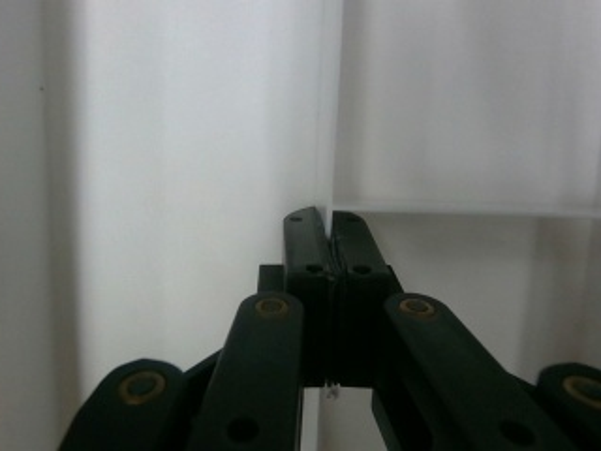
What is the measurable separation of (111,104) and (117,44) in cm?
2.7

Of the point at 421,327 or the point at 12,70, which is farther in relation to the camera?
the point at 12,70

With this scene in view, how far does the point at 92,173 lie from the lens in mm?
186

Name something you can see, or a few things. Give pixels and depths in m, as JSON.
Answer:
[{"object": "white tray", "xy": [162, 141], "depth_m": 0.186}]

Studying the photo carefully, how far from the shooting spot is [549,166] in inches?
7.65

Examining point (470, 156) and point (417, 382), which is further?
point (470, 156)

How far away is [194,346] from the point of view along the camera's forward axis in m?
0.196

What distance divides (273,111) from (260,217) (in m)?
0.049

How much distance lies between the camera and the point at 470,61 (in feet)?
0.616

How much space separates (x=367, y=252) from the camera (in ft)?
0.308

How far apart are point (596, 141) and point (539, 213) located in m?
0.044

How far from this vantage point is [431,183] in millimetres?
192

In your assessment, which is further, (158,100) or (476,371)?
(158,100)

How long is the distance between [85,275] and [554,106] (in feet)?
0.765

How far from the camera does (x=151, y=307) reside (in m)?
0.193

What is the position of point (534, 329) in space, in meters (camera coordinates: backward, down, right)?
(-0.201, 0.050, 0.112)

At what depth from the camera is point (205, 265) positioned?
19.2 centimetres

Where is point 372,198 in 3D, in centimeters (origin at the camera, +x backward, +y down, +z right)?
(-19.0, -1.3, 3.3)
